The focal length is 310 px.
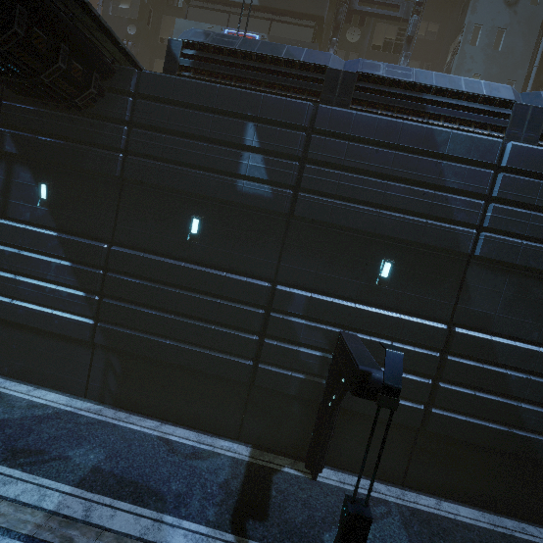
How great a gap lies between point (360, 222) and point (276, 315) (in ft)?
13.5

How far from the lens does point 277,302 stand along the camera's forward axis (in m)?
10.6

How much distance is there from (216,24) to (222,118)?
46.9 feet

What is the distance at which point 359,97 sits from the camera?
10522 millimetres

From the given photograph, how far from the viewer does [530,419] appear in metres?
10.1

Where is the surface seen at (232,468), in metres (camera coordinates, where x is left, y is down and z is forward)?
(1.24, 6.33, 9.82)

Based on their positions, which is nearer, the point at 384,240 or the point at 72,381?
the point at 384,240

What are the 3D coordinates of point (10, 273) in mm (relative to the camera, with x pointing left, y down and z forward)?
(9672, 114, 11594)

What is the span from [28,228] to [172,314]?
237 inches

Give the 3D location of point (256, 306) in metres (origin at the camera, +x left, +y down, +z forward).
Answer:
(0.53, 1.24, 10.93)

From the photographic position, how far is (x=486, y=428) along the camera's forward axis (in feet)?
33.5

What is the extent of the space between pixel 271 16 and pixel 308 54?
40.1 feet

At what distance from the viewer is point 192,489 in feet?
28.3

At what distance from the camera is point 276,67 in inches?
423

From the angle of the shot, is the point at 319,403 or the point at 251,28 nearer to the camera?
the point at 319,403

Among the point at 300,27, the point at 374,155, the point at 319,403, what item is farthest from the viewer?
the point at 300,27

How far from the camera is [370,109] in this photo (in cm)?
1052

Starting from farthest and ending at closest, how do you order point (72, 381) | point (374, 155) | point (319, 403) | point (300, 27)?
point (300, 27)
point (72, 381)
point (319, 403)
point (374, 155)

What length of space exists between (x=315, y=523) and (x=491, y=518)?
656 cm

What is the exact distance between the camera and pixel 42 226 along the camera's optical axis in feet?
38.5

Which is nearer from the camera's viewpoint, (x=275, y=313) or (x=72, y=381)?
(x=275, y=313)

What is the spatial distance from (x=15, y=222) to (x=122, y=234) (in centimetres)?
400

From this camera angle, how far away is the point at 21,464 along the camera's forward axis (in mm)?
8196
